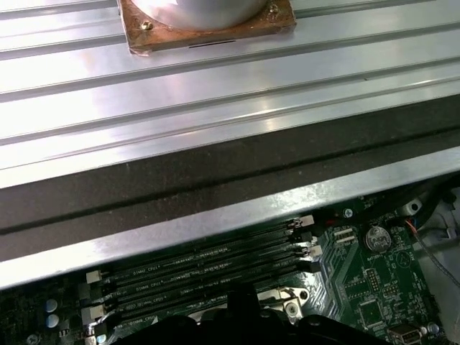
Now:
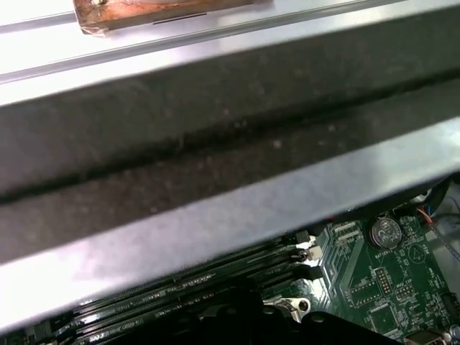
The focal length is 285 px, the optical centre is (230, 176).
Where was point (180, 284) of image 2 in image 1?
[202, 269]
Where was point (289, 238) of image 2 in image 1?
[295, 238]
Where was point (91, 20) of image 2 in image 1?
[138, 43]
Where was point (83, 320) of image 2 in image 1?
[123, 291]
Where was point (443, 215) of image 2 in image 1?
[430, 228]
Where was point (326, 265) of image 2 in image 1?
[325, 263]
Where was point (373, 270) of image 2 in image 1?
[365, 270]
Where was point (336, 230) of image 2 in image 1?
[335, 234]
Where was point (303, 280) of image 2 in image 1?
[305, 273]
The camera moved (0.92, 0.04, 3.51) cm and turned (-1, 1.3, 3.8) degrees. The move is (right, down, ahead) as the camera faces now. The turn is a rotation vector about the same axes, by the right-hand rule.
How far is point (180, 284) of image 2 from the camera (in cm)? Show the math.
Match in image 1: (202, 269)
Lens distortion: small
Without the rotation = (202, 269) rotated by (1, -1.3, -3.8) degrees = (202, 266)
Shift in x = 202 − 180 = 22 px
Pixels from centre = 202 − 230 = -28 px
Depth = (focal length × move right − pixels from centre × move ahead) ÷ shift = (285 × 0.92 − (-28) × 3.51) ÷ 22 = (262.2 − (-98.28)) ÷ 22 = 360.48 ÷ 22 = 16.4 cm
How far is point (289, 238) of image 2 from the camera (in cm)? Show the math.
Match in image 1: (295, 238)
Lens distortion: small
Without the rotation = (295, 238) rotated by (1, -1.3, -3.8) degrees = (292, 228)
Shift in y = 228 − 238 = -10 px
Pixels from centre = 228 − 176 = 52 px
Depth = (focal length × move down − pixels from centre × move ahead) ÷ shift = (285 × 0.04 − 52 × 3.51) ÷ (-10) = (11.4 − 182.52) ÷ (-10) = -171.12 ÷ (-10) = 17.1 cm
